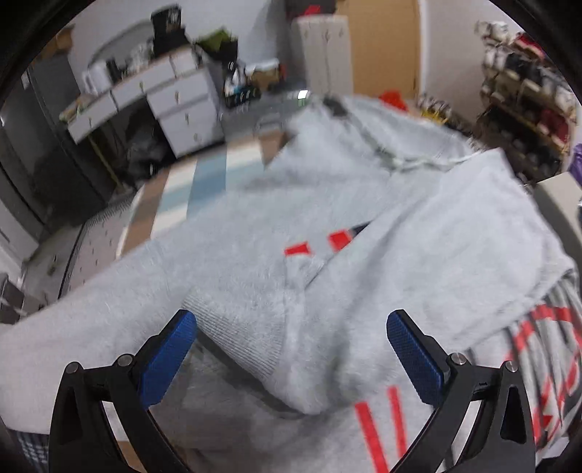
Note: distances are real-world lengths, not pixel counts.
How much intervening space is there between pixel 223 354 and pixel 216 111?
3.984 ft

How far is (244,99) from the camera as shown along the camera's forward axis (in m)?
0.790

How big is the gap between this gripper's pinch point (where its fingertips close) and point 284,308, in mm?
26

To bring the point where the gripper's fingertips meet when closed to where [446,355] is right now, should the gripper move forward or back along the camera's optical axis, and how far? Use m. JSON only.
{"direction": "back", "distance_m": 0.070}

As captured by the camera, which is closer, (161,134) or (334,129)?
(334,129)

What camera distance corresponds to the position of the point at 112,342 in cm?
12.2

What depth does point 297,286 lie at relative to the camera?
0.546ft

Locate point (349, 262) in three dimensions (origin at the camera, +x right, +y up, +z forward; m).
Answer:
(0.047, -0.011, 0.172)

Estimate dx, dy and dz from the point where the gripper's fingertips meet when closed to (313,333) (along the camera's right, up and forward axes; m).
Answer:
(0.016, -0.023, 0.014)

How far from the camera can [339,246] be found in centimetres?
18.2

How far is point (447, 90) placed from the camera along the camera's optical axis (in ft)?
3.615

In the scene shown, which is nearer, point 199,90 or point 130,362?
point 130,362

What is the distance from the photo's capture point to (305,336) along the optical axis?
5.66 inches

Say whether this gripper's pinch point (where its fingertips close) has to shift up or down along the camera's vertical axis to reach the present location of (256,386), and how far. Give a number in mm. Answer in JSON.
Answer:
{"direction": "down", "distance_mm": 57}

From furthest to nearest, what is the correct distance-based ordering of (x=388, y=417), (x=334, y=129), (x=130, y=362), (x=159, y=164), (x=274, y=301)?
(x=159, y=164), (x=334, y=129), (x=274, y=301), (x=388, y=417), (x=130, y=362)

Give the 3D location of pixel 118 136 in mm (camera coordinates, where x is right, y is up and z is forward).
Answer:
(-1284, 843, 1145)

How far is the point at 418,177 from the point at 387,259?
0.123 metres

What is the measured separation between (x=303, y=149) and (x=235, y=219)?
0.113 m

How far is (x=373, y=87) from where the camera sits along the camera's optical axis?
1.354 metres

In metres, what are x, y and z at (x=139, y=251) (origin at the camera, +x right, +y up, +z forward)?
(-0.163, -0.003, 0.203)

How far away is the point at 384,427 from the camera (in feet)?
0.324

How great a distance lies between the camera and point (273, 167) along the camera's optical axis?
234 millimetres

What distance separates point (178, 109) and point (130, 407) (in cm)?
127.1

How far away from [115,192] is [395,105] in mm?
2064

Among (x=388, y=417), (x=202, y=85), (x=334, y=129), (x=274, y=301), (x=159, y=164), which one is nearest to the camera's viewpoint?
(x=388, y=417)

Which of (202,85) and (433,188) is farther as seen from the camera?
(202,85)

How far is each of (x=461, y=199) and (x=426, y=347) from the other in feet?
0.674
